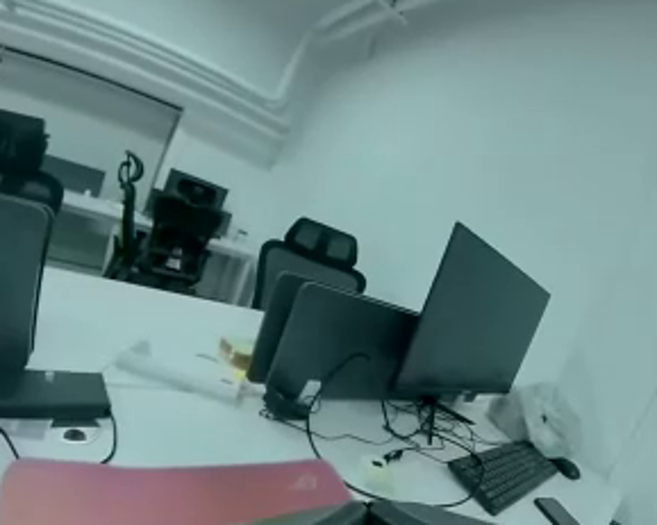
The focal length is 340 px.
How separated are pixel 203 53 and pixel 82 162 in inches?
56.40

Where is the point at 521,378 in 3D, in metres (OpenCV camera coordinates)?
(0.759, 0.434, 1.161)

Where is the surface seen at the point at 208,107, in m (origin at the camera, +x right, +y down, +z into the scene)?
(-1.164, -1.520, 3.262)

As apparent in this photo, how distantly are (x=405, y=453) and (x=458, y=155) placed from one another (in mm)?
1631

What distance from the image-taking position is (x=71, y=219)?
9.011 feet

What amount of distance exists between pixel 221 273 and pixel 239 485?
323.8cm

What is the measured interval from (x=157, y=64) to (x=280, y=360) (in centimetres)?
308.5

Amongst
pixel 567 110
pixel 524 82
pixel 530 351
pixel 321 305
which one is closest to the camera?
pixel 321 305

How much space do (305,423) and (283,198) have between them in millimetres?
2871

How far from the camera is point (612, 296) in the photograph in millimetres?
998

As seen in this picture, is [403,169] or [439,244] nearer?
[439,244]

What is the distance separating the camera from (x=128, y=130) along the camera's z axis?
9.957ft

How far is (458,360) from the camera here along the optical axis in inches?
29.24

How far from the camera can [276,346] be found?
0.642 meters

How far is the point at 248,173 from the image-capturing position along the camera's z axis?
3608 millimetres

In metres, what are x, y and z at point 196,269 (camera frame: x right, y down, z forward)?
(-1.051, 0.033, 2.700)

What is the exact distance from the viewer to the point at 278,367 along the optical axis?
628 millimetres

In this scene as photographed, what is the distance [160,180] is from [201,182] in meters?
0.827

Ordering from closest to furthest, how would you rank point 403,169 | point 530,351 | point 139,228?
point 530,351 → point 403,169 → point 139,228

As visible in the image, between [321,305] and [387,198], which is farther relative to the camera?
[387,198]

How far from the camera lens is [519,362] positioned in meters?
0.966

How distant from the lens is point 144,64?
276.5 cm

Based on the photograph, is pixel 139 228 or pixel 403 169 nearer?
pixel 403 169
